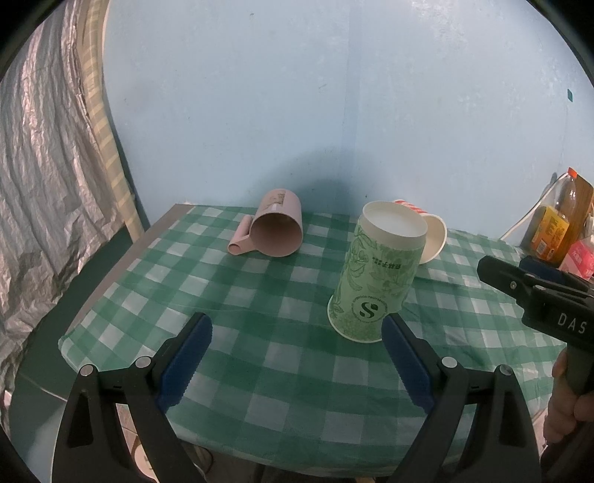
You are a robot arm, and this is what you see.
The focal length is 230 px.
Q1. How much distance separates the camera from the light blue wall @ (297, 112)? Round it.
A1. 13 inches

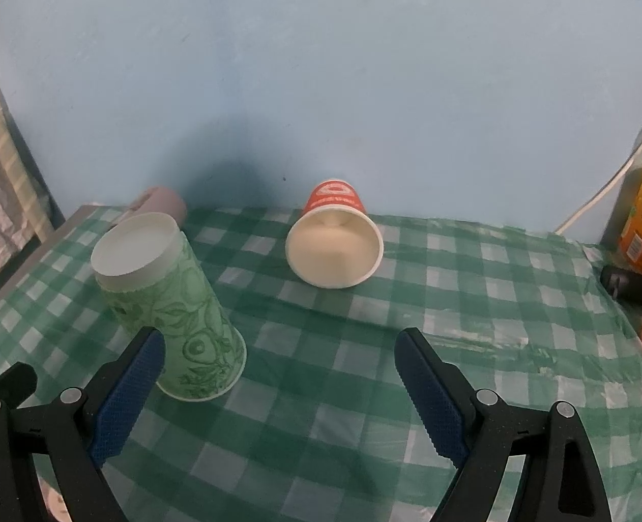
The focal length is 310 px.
Q2. How much distance separates the camera from the spot at pixel (175, 294)? Round it.
A2. 6 inches

